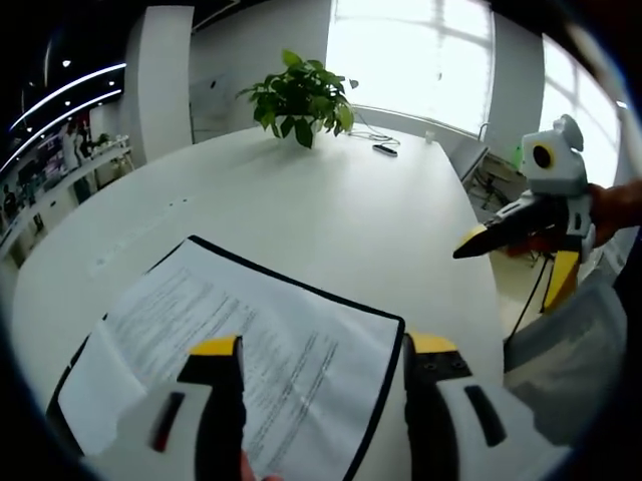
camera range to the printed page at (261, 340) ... 7 in.
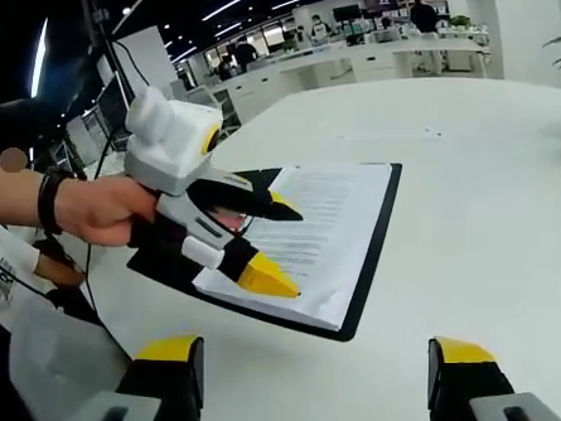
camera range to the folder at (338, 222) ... 14 in.
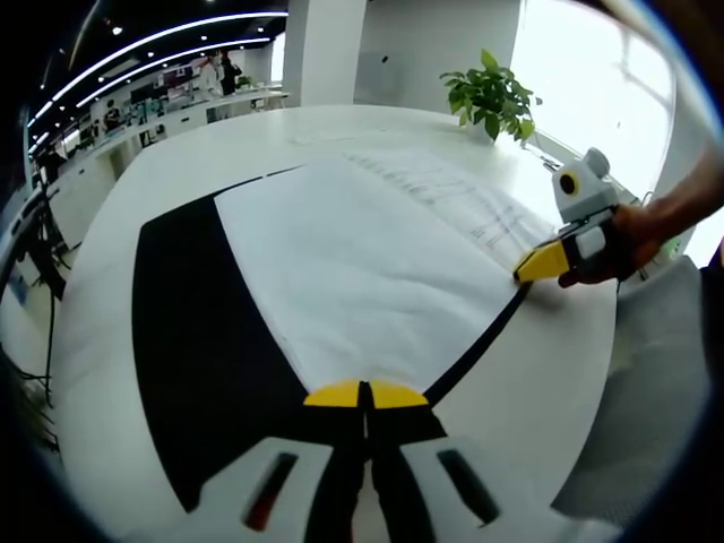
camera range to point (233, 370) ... 5 in.
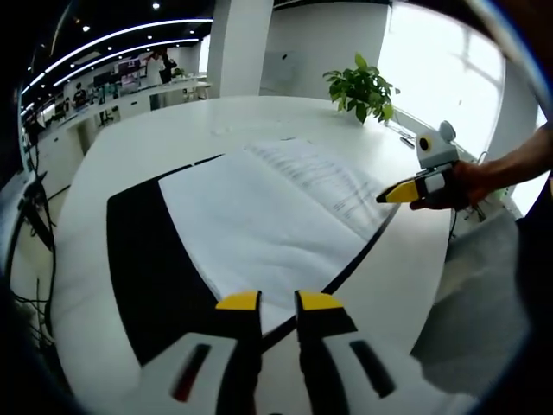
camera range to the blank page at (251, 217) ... 9 in.
